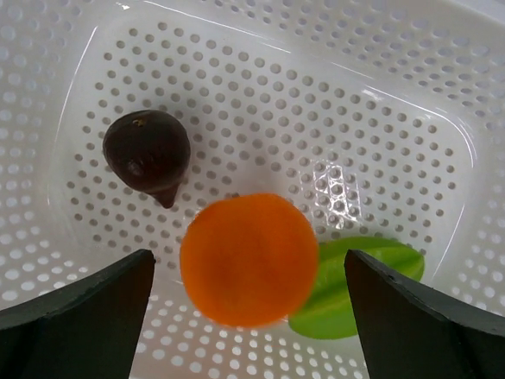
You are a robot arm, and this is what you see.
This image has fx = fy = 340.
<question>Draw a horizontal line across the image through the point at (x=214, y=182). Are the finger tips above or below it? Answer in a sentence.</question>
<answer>In the image, the finger tips are below the point at (x=214, y=182).</answer>
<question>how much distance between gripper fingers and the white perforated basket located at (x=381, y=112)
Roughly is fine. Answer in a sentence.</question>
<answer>It measures 15 centimetres.</answer>
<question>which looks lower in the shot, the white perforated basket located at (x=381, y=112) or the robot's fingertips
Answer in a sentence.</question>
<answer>The robot's fingertips are lower in the shot.</answer>
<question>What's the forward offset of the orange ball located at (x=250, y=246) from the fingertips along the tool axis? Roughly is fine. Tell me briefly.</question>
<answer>About 2 centimetres, forward only.</answer>
